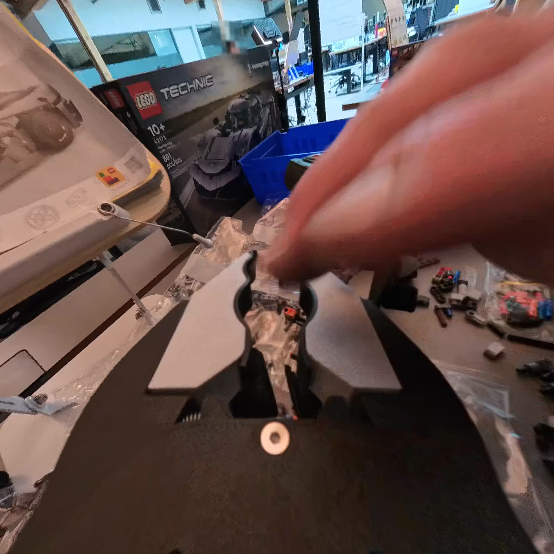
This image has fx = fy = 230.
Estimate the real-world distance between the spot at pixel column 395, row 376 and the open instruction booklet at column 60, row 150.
about 278 mm

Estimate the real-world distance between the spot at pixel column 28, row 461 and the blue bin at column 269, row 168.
about 511 mm

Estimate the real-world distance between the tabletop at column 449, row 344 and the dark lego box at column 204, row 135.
about 490 mm

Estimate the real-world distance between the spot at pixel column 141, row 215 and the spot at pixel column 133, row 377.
about 193 mm

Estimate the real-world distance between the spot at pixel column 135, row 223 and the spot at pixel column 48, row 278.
about 76 mm

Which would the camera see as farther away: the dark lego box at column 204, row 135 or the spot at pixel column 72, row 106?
the dark lego box at column 204, row 135

